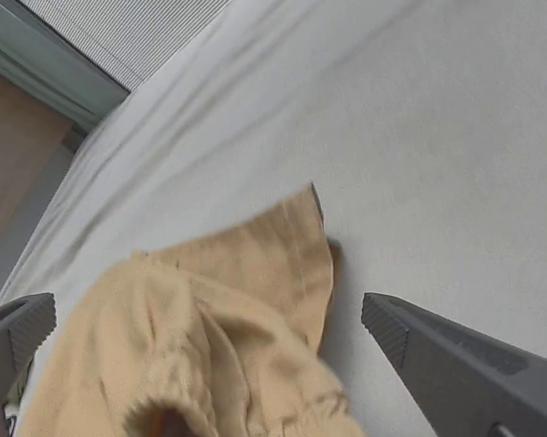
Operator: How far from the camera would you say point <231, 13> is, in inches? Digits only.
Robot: 27.0
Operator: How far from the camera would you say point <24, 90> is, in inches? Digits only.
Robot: 38.3
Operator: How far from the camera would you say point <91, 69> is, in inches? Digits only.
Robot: 39.0
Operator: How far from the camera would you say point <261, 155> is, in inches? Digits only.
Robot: 10.7
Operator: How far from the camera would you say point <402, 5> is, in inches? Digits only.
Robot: 9.3
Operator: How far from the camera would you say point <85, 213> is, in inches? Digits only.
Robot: 21.6
